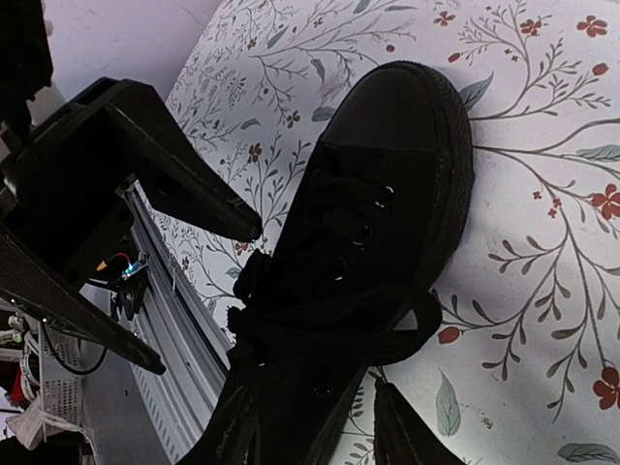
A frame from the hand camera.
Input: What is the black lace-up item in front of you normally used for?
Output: It is worn on the foot to protect it while walking.
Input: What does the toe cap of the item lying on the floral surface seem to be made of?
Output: It seems to be made of black rubber.
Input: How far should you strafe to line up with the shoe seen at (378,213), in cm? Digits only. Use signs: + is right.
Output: 2.4
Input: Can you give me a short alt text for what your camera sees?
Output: Black sneaker on a floral-patterned surface, beside gripper fingers
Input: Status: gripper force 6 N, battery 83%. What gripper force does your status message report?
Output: 6 N
